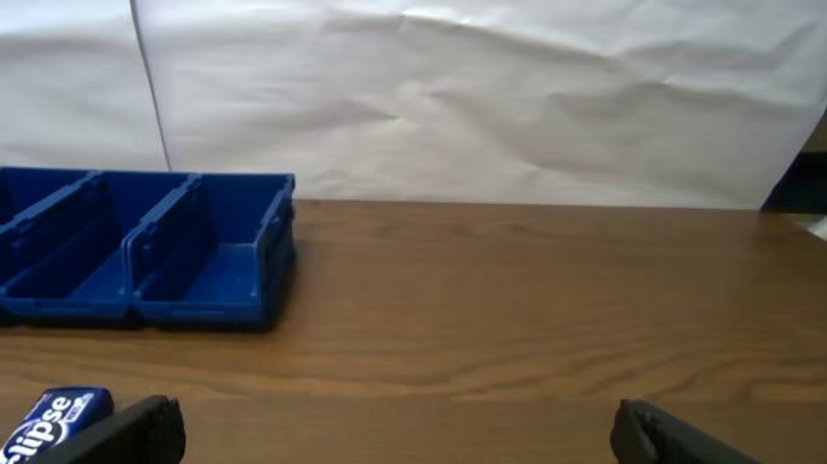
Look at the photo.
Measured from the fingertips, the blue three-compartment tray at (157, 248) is 13in away.
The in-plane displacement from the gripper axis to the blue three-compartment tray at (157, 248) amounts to 8in left and 4in down.
